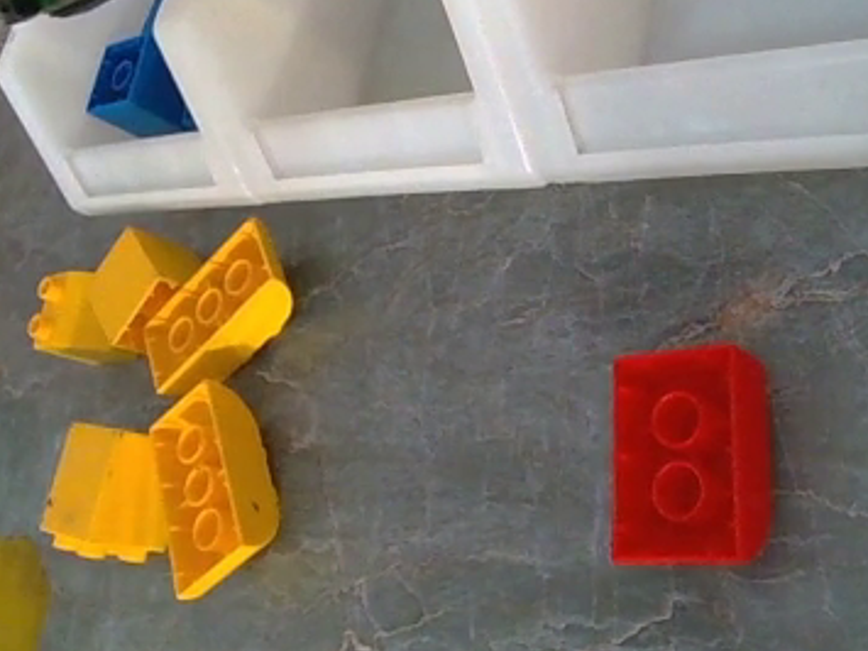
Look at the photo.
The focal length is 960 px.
<question>Does the left side of the frame lie nearer to the containers at (761, 111) than the right side does?
1: yes
2: no</question>
<answer>2</answer>
<question>For the slowest grab of the red brick at (690, 453), should the gripper parked at the right or left edge of the picture be used?
1: left
2: right</question>
<answer>1</answer>
